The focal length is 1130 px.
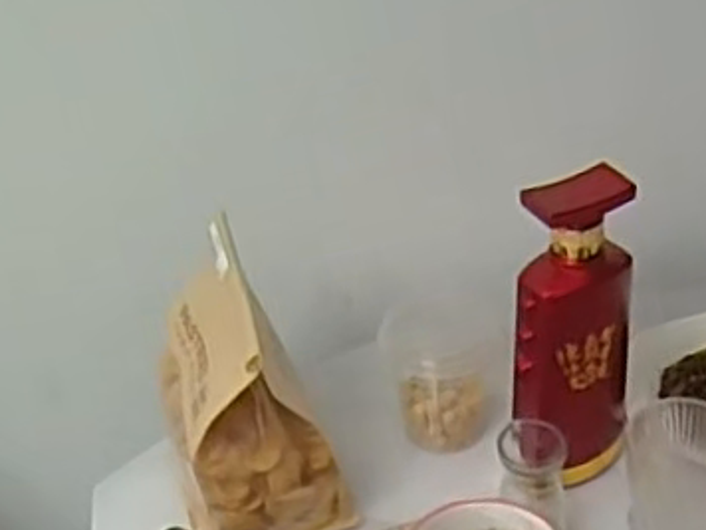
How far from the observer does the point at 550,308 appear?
2.638ft

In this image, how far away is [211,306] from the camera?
0.818 meters

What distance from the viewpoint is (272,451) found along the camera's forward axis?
78.9 centimetres

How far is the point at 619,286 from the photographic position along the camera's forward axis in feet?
2.694

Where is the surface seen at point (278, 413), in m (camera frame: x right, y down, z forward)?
(-0.052, 0.104, 0.787)

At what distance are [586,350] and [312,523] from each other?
24.3cm

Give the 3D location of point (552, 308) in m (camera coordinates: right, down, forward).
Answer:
(0.142, 0.032, 0.804)

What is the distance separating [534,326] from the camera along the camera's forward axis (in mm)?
815

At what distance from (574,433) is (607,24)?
975 millimetres

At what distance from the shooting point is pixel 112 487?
927 millimetres

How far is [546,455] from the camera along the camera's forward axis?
0.839 meters

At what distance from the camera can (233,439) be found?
783mm

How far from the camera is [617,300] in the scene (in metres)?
0.828

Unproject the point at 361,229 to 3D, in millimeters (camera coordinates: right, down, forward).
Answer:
(13, -46, 1533)
